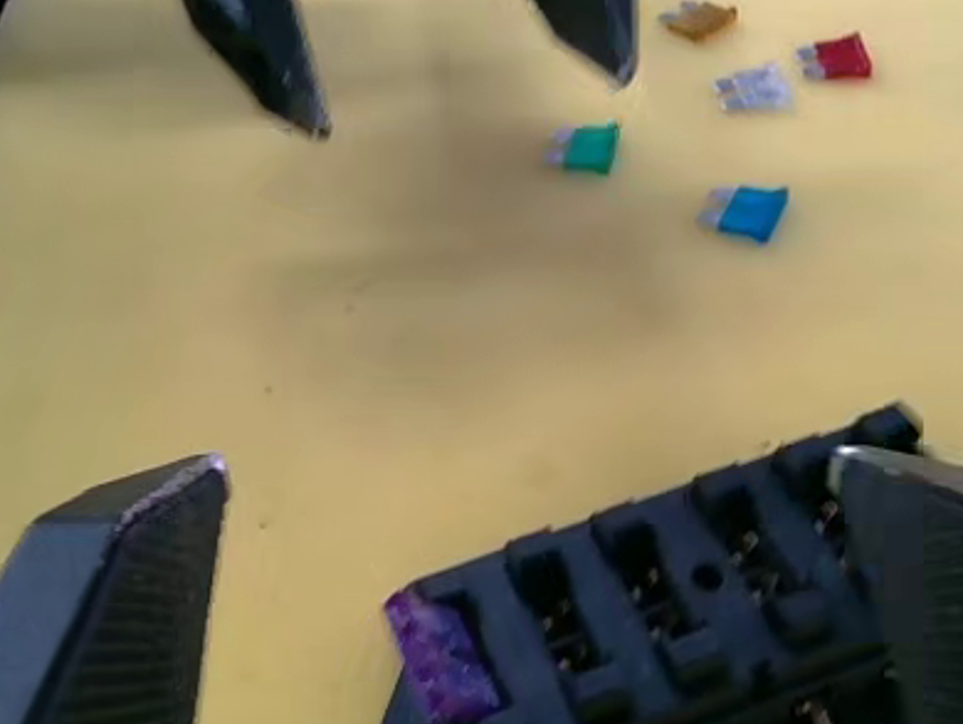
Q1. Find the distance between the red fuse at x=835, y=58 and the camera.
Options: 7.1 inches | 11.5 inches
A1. 11.5 inches

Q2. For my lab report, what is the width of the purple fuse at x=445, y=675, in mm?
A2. 11 millimeters

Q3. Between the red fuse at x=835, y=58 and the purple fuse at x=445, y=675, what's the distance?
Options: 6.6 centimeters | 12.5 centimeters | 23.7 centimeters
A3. 23.7 centimeters

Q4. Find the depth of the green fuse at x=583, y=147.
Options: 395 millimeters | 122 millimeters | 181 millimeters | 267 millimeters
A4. 267 millimeters

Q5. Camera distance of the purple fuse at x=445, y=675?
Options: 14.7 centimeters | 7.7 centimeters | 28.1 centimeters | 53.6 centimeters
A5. 14.7 centimeters

